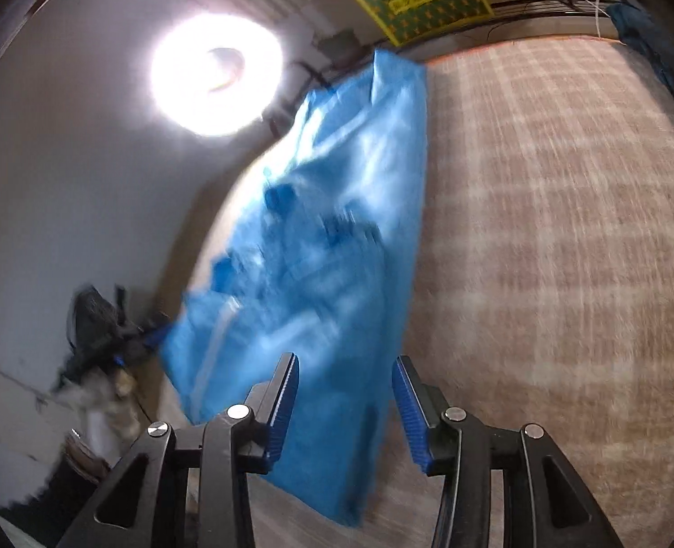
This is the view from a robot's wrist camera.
Estimate how far from the lens pixel (365, 143) is. (Unit: metres) No need to be exact. Leave out the unit.
=> 0.26
Estimate how far from the lens pixel (308, 161) is. (Unit: metres) No need to be exact. Leave out the unit.
=> 0.29
Estimate how far from the lens pixel (209, 64) is. (Unit: metres) No need to be exact. Leave out the unit.
=> 0.44
Estimate how far from the lens pixel (424, 286) is. (Unit: metres) No need to be exact. Leave out the unit.
=> 0.20
Estimate how far from the lens pixel (416, 333) is. (Unit: metres) No need to be exact. Leave out the unit.
=> 0.19
